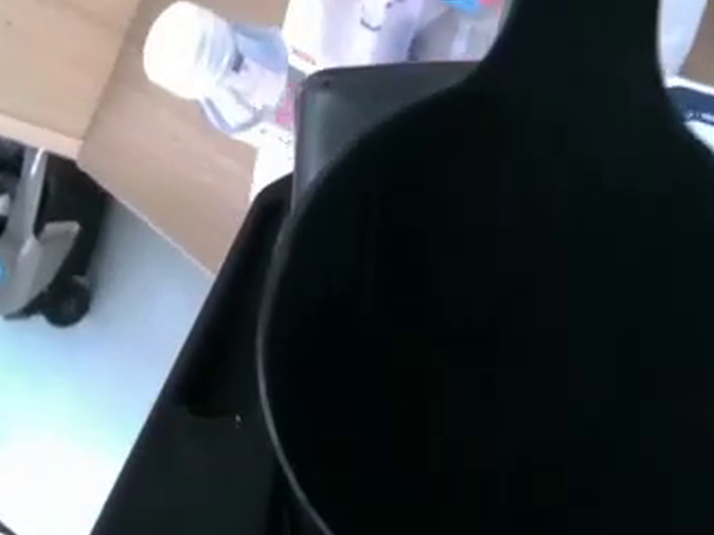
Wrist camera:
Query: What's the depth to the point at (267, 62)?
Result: The camera is 32.9 cm from the point at (267, 62).
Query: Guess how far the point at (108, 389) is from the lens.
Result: Estimated at 162.2 cm.
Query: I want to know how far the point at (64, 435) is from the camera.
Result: 169.2 cm.
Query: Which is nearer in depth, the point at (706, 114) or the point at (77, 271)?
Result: the point at (706, 114)
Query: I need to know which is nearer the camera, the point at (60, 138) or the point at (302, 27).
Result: Pretty sure it's the point at (302, 27).
